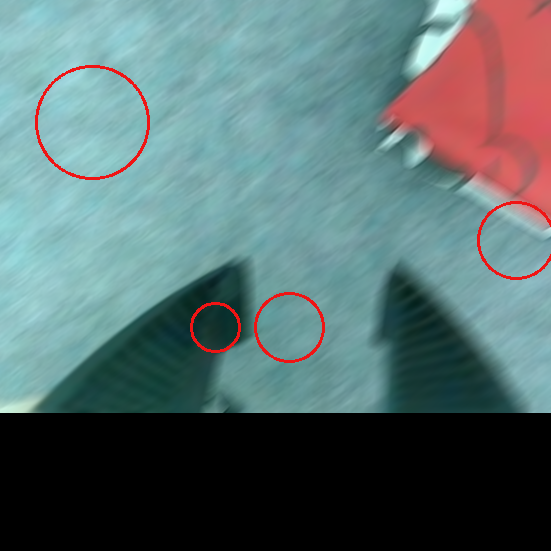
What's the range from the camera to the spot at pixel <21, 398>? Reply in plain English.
It's roughly 26.0 centimetres from the lens.

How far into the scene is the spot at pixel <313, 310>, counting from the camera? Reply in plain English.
Somewhere near 25.6 centimetres.

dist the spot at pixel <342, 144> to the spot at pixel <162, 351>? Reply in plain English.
roughly 15.9 centimetres

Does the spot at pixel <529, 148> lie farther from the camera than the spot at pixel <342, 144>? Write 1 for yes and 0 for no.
0

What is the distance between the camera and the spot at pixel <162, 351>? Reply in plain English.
The depth is 10.1 centimetres.

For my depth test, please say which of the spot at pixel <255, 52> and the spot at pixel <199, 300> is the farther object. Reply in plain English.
I think the spot at pixel <255, 52>.

